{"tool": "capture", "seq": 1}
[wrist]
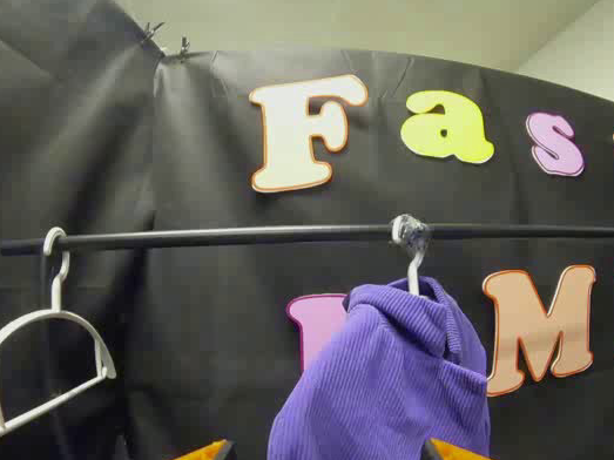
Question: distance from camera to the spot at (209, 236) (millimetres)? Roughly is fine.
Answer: 318 mm

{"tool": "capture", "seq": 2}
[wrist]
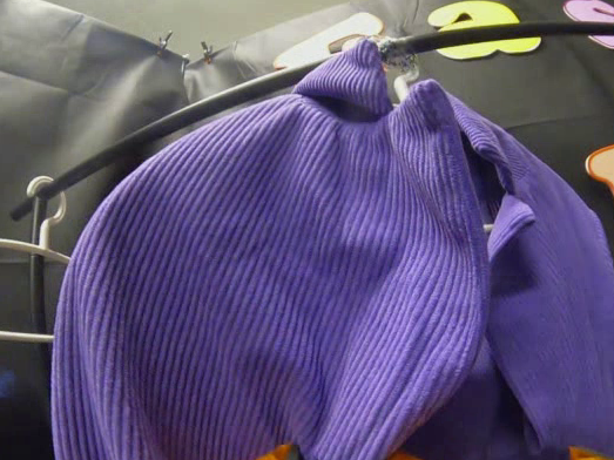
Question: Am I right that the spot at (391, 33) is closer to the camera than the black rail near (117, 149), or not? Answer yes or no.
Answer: no

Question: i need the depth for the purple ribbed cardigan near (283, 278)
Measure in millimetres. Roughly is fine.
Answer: 125 mm

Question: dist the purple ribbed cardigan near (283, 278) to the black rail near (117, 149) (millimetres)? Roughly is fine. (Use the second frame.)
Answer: 246 mm

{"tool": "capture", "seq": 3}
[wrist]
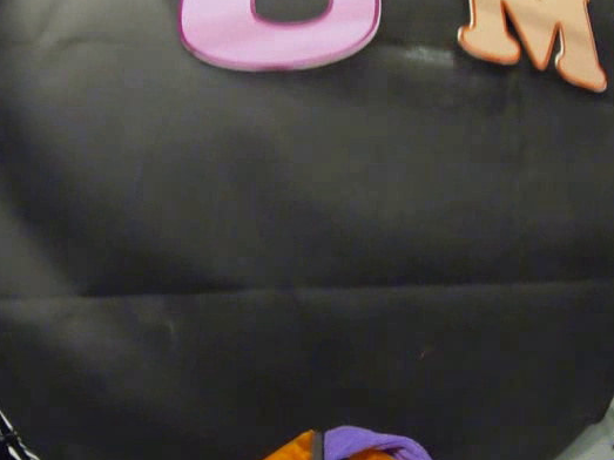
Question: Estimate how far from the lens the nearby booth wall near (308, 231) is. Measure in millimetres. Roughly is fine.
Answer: 401 mm

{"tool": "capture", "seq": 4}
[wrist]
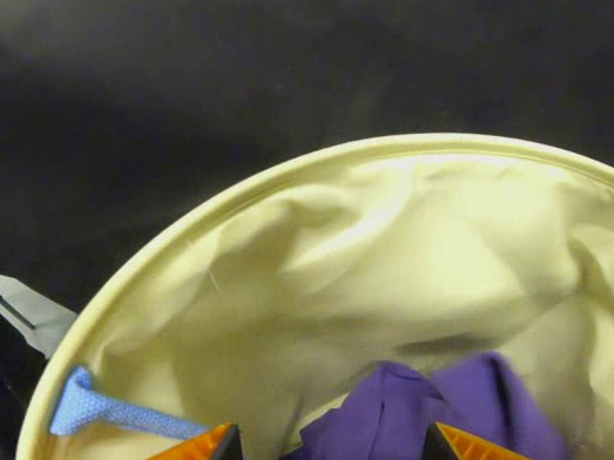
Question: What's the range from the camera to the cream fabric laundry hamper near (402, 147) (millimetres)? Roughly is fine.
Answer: 165 mm

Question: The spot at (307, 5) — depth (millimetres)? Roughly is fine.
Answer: 261 mm

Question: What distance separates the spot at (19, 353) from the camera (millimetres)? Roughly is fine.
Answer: 436 mm

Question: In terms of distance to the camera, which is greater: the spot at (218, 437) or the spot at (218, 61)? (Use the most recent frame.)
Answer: the spot at (218, 61)

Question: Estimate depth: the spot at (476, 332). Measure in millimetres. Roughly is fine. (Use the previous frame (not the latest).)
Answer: 436 mm

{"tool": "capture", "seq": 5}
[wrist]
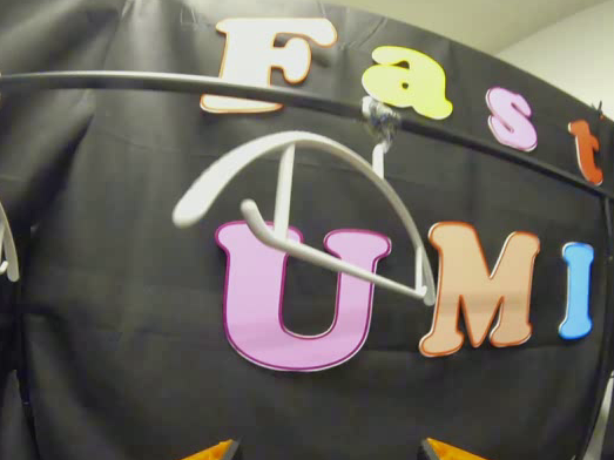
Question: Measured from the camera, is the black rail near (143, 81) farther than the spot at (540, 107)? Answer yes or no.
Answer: no

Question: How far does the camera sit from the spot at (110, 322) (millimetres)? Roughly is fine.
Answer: 483 mm

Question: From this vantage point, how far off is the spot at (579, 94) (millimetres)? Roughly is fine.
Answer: 1378 mm

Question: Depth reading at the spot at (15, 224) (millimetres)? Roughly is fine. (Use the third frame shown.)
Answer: 330 mm

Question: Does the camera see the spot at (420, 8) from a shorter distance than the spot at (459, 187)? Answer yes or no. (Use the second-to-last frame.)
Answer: no

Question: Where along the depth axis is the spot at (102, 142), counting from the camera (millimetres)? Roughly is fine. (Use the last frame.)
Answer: 553 mm

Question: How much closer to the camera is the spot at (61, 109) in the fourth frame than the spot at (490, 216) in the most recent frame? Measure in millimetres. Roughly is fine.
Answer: 444 mm

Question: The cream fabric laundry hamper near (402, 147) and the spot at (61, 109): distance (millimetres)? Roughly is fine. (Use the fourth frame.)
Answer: 283 mm

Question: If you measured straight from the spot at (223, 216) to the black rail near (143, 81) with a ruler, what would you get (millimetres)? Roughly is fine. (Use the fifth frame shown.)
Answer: 343 mm

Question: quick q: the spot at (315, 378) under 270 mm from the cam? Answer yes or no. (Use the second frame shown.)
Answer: yes

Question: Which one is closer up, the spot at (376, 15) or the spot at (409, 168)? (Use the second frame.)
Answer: the spot at (409, 168)

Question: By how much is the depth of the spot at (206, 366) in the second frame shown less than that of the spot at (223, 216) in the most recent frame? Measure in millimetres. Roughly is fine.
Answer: 477 mm

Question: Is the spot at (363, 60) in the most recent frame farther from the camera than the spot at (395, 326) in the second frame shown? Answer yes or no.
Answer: yes

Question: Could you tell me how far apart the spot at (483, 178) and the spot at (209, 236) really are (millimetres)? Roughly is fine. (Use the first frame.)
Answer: 647 mm

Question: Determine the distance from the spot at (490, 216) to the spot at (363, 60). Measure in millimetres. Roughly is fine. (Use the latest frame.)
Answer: 472 mm

